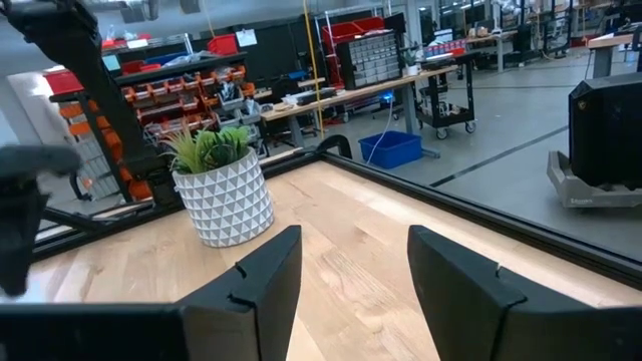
Query: Compared with the potted plant at 217,174, is the basket at 397,150 the object that calls for a narrower grip from the robot hand?
Result: no
Query: If someone assumed the basket at 397,150 was exactly as large as the potted plant at 217,174, would they overestimate or underestimate the size of the basket at 397,150?
Result: underestimate
Query: Turning the photo upside down by spinning it 180 degrees, on which side would the potted plant at 217,174 appear, right or left?
Result: right
